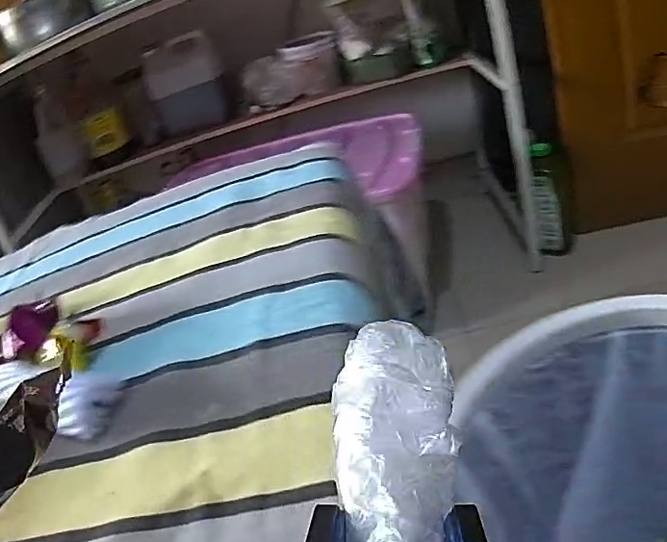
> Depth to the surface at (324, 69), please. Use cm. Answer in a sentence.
Along the camera's viewing axis, the surface at (324, 69) is 122.3 cm out.
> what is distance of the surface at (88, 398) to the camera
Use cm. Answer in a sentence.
The surface at (88, 398) appears at a camera distance of 27.8 cm.
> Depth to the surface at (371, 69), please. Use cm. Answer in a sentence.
The estimated depth of the surface at (371, 69) from the camera is 120.0 cm.
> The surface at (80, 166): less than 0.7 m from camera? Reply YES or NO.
NO.
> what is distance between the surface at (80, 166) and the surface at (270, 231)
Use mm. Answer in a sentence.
The direct distance between the surface at (80, 166) and the surface at (270, 231) works out to 1047 mm.
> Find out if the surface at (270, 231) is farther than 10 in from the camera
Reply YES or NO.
YES.
